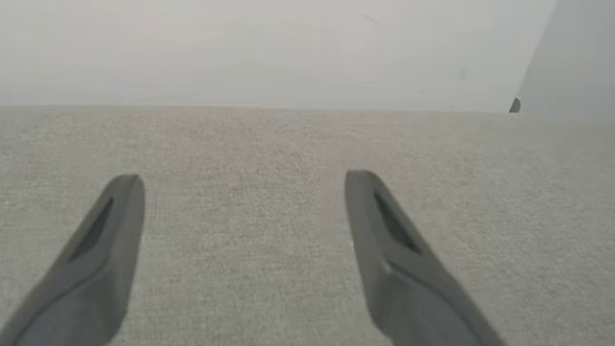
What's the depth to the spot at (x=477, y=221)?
30.4 cm
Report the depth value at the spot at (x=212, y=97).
60.5 cm
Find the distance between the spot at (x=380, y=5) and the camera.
59.5 cm
